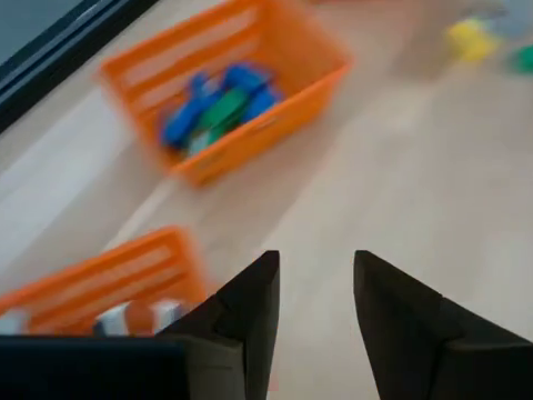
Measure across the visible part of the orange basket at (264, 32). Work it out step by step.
Physical size ≈ 15.4 cm
Opposite edges: (138, 134), (318, 26)
Size in the image = √((318 - 138)² + (134 - 26)²) = 210 px
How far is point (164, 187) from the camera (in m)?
0.279
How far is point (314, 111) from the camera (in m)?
0.288
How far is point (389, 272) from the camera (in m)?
0.088
